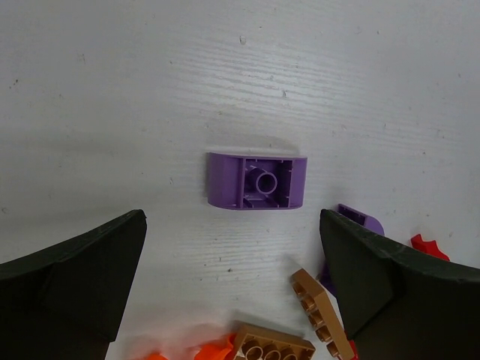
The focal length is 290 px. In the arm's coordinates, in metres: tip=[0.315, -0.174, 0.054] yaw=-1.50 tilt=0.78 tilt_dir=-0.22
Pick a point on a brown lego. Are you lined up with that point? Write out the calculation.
Brown lego: at (256, 343)
Where the gripper would land if lowered straight down: (221, 206)
Gap right in the image ~ 0.026 m
Gap up in the image ~ -0.102 m
Image right, in the arm's axes = (cos(yaw), sin(yaw)) = (cos(-1.50), sin(-1.50)) = (0.071, -0.997)
Image up, in the arm's axes = (-sin(yaw), cos(yaw)) = (0.997, 0.071)
Move = gap right * image right + gap up * image up = 0.026 * (0.071, -0.997) + (-0.102) * (0.997, 0.071) = (-0.100, -0.033) m
Target = tip + move = (0.315, -0.174) + (-0.100, -0.033) = (0.215, -0.207) m
Length of the move = sqrt((-0.100)**2 + (-0.033)**2) = 0.105 m
Lined up (within 0.02 m)? 0.105 >= 0.02, so no
